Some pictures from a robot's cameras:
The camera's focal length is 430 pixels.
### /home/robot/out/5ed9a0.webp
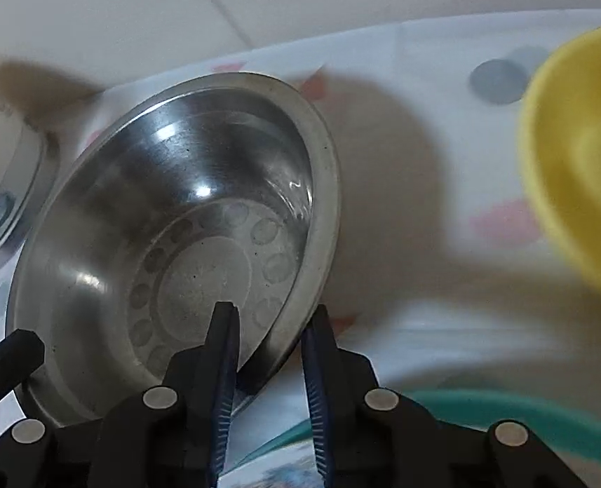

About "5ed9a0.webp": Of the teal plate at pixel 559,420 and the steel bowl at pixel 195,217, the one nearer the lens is the teal plate.
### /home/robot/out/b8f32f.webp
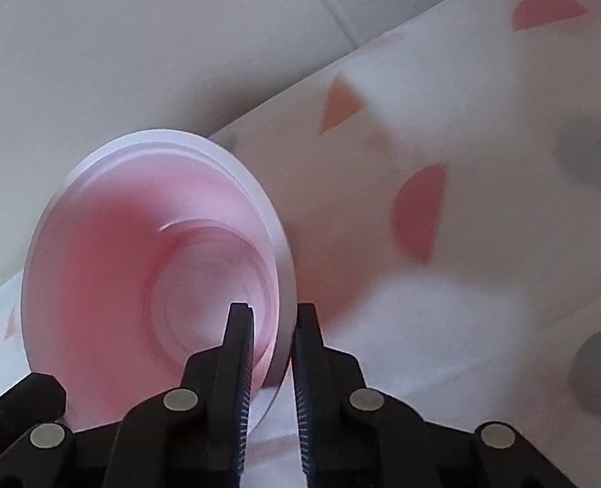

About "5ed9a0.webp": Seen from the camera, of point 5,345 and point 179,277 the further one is point 179,277.
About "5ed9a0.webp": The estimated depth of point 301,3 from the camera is 23.9 cm.
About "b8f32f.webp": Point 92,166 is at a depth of 15.2 cm.
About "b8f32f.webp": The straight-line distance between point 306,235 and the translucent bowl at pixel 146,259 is 7.0 cm.
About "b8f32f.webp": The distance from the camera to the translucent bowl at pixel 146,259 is 17.9 cm.
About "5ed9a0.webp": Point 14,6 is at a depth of 24.5 cm.
